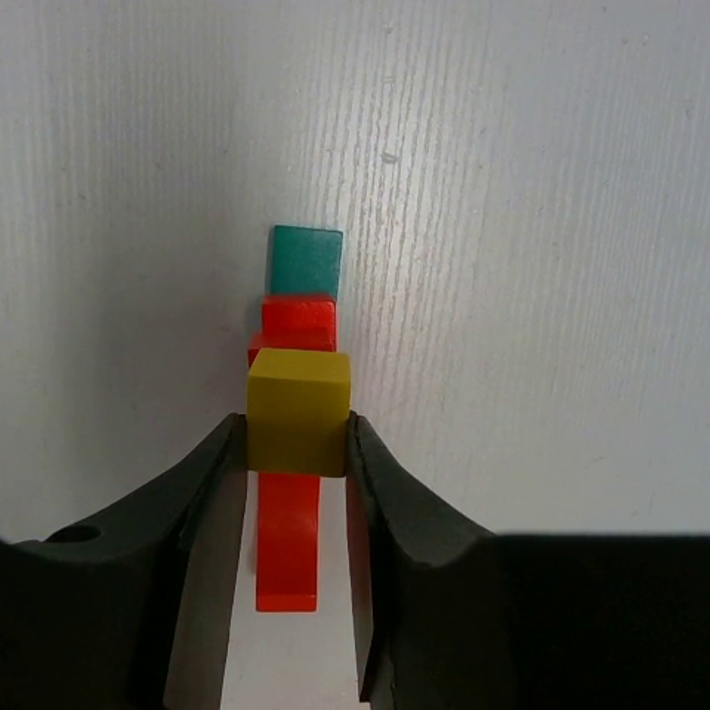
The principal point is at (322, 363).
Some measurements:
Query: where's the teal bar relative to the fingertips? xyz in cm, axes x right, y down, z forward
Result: (-0.1, -5.7, 6.5)
